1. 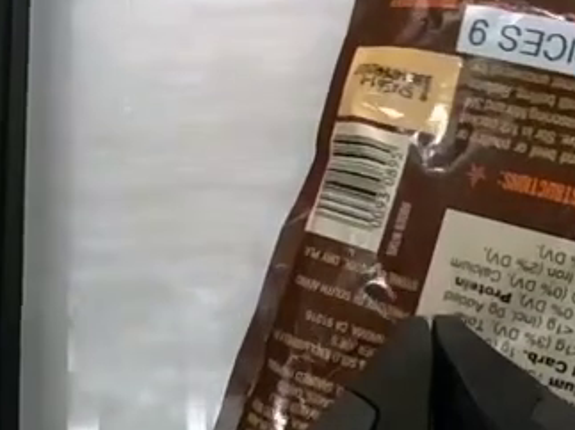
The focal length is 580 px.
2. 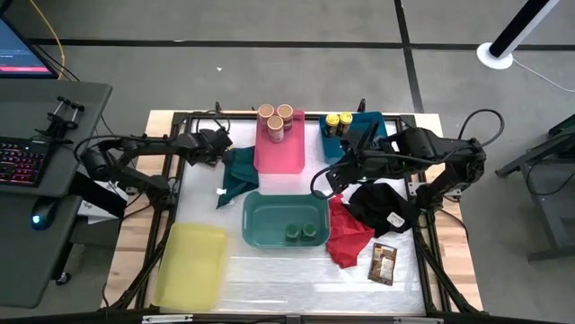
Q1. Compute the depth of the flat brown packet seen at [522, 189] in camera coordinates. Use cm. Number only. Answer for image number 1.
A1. 11

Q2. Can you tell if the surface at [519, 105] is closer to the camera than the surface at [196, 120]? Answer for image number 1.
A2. Yes

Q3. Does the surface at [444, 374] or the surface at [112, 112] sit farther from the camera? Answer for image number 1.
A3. surface at [112, 112]

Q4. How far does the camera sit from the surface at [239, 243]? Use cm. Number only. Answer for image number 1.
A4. 14

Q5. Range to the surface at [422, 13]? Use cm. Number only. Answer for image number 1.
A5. 12

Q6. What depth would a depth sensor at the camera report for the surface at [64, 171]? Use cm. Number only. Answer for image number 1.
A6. 15

